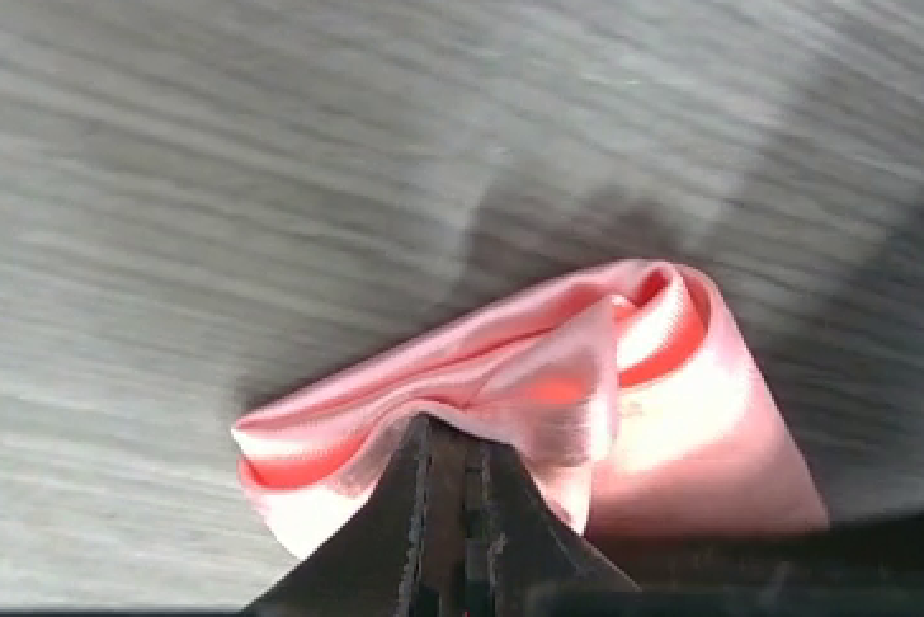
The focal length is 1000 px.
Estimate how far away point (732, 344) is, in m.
0.152
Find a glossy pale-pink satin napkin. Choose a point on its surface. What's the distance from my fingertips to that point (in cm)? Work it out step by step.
Where the fingertips would meet: at (459, 445), depth ≈ 14.9 cm
Glossy pale-pink satin napkin: at (618, 374), depth ≈ 15.0 cm
Ahead = object depth − fingertip depth = 15.0 − 14.9 = 0.1 cm
Right of the fingertips ≈ 2.4 cm
Down from the fingertips ≈ -1.0 cm
Distance = √(ahead² + right² + down²) = √(0.1² + 2.4² + (-1.0)²) = 2.6 cm
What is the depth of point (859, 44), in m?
0.135
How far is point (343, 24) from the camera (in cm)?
11.7
